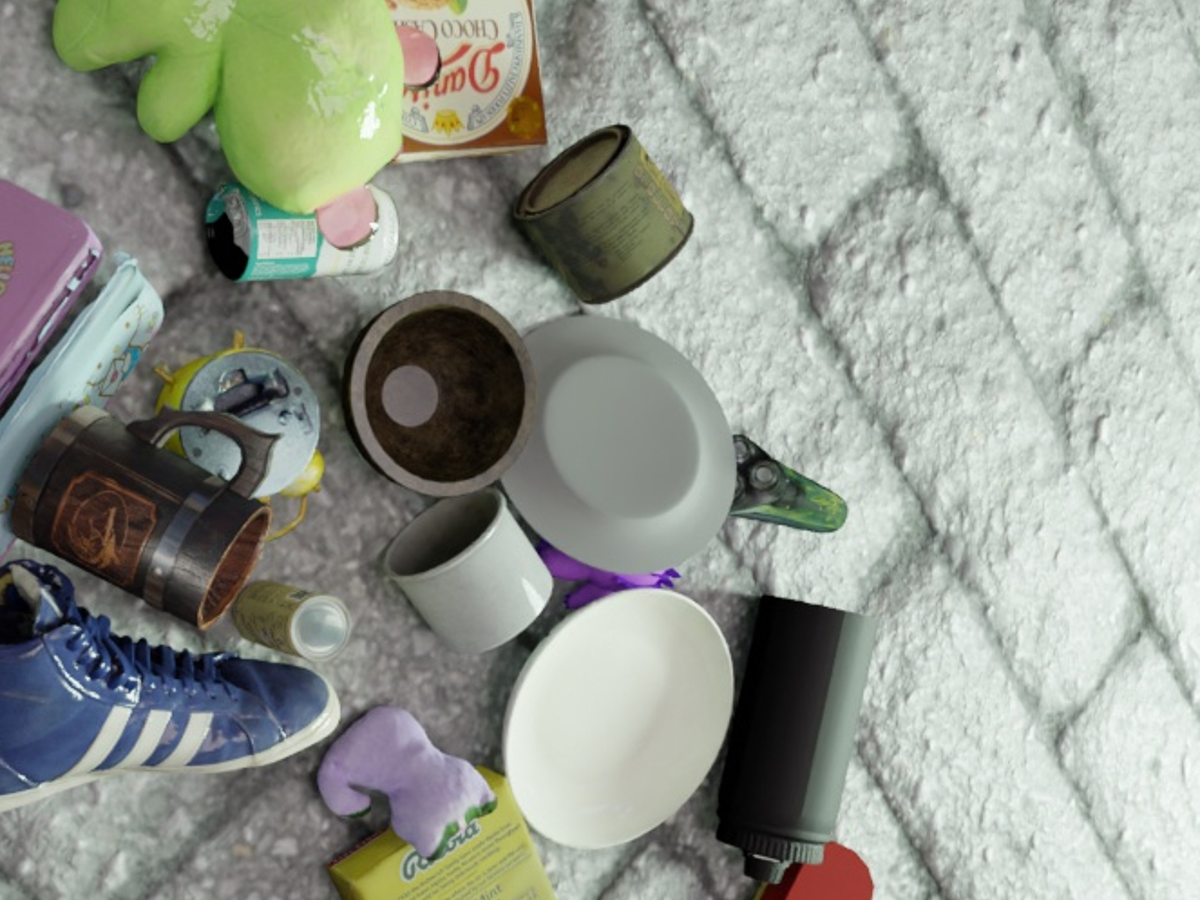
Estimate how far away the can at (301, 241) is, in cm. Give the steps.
Edges: (204, 231), (399, 236)
Real span parallel to the image plane ≈ 11.1 cm
Apparent span = √((399 - 204)² + (236 - 231)²) = 195 px
Focal length ≈ 1660 px
Depth = focal length × real span / apparent span = 1660 × 11.1 / 195 = 94.5 cm
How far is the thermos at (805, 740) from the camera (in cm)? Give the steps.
Edges: (819, 606), (761, 883)
Real span parallel to the image plane ≈ 20.1 cm
Apparent span = √((819 - 761)² + (883 - 606)²) = 283 px
Depth = focal length × real span / apparent span = 1660 × 20.1 / 283 = 117.9 cm
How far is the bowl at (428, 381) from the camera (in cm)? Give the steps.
Edges: (438, 290), (438, 498)
Real span parallel to the image plane ≈ 12.5 cm
Apparent span = 498 - 290 = 208 px
Depth = focal length × real span / apparent span = 1660 × 12.5 / 208 = 99.8 cm
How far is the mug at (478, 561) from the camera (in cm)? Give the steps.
Edges: (429, 507), (513, 639)
Real span parallel to the image plane ≈ 9.7 cm
Apparent span = √((513 - 429)² + (639 - 507)²) = 156 px
Depth = focal length × real span / apparent span = 1660 × 9.7 / 156 = 103.2 cm
